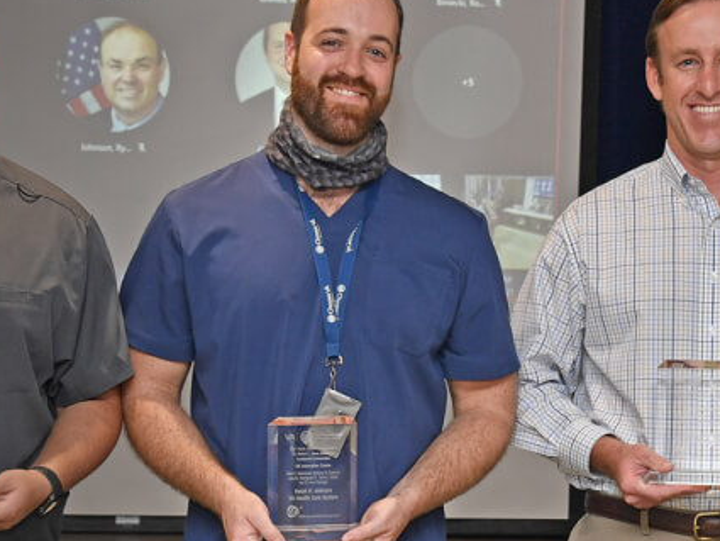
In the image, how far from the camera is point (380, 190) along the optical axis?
92.8 inches

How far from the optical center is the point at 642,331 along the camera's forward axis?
2687 millimetres

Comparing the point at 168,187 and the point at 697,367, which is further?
the point at 168,187

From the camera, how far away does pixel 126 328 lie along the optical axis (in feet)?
7.68

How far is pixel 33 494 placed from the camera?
223 cm

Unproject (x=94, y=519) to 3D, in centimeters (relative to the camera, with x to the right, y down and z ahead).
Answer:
(-113, 105, 559)

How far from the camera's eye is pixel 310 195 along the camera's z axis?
2335 millimetres

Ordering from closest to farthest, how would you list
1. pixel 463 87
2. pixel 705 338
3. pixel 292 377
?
pixel 292 377
pixel 705 338
pixel 463 87

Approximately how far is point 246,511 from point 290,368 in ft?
0.85

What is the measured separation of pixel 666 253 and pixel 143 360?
110 centimetres

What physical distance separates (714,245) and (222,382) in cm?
108

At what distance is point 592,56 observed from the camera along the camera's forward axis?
5.61 metres

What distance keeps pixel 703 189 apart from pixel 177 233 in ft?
3.69

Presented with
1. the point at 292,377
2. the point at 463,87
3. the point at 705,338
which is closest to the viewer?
the point at 292,377

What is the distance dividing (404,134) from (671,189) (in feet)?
9.41

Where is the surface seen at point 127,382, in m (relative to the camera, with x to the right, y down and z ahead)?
(-0.42, 0.20, 2.37)

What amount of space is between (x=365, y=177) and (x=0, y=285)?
26.0 inches

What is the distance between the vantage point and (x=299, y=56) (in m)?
2.29

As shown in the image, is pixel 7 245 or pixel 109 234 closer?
pixel 7 245

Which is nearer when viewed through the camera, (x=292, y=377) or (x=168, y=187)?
(x=292, y=377)

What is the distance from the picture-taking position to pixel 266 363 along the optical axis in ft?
7.37

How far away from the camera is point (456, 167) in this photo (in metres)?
5.59

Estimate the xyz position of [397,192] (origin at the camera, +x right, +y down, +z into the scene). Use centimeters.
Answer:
(7, -14, 236)
